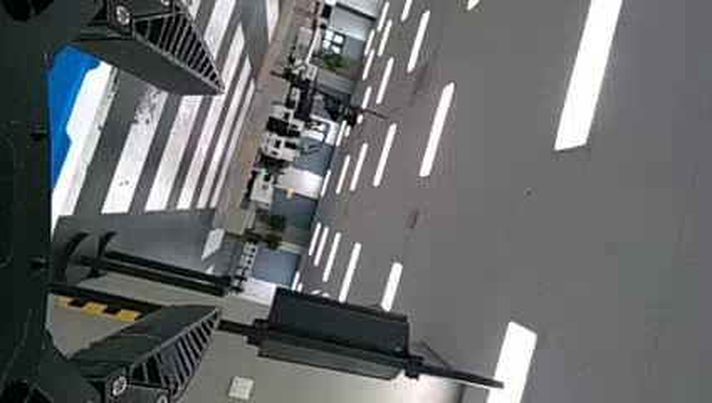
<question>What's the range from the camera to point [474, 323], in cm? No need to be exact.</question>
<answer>267 cm.</answer>
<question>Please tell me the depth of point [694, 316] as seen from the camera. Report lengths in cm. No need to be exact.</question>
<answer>138 cm.</answer>
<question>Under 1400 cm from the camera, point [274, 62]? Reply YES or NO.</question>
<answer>YES.</answer>
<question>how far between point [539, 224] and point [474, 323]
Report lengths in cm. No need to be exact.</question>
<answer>89 cm.</answer>
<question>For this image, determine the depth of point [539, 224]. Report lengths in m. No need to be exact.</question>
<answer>2.33 m.</answer>
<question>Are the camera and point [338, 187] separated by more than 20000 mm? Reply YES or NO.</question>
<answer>NO.</answer>
